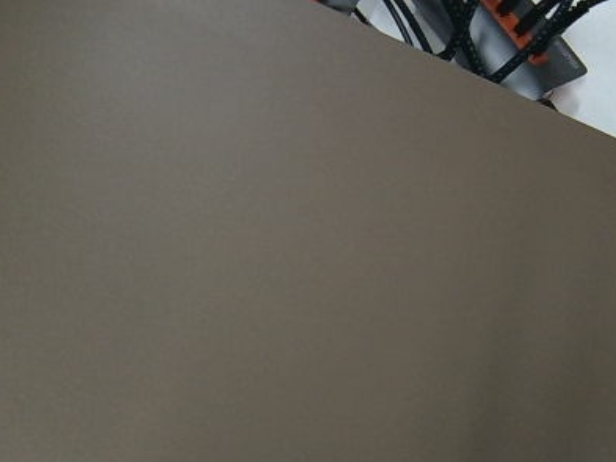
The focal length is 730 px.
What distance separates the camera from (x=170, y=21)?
1.017 ft

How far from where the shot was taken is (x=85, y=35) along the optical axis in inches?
11.80

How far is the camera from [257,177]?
291 mm

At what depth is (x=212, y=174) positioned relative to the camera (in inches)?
11.33

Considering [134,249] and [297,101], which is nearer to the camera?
[134,249]

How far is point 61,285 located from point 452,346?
145 millimetres

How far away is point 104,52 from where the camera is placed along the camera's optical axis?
298 mm

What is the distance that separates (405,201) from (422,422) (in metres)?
0.090

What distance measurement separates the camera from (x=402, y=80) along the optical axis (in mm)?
322

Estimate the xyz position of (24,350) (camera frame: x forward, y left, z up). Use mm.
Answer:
(250, 95, -40)

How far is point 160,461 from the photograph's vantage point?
0.244 metres

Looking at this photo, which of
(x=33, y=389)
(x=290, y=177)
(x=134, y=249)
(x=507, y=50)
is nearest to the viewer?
(x=33, y=389)

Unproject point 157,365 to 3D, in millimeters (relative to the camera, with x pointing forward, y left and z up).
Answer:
(256, 52, -47)

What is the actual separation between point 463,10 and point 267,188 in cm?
13.3

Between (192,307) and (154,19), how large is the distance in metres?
0.124

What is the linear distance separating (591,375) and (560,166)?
94 millimetres

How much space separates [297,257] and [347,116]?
68mm

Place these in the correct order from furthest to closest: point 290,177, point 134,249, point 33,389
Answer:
point 290,177 → point 134,249 → point 33,389

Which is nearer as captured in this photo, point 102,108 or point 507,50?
point 102,108

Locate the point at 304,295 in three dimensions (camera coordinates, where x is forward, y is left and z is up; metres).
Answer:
(0.276, 0.001, -0.024)

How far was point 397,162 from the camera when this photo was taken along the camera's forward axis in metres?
0.307

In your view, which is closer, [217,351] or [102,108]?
[217,351]

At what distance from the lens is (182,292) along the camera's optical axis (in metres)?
0.268
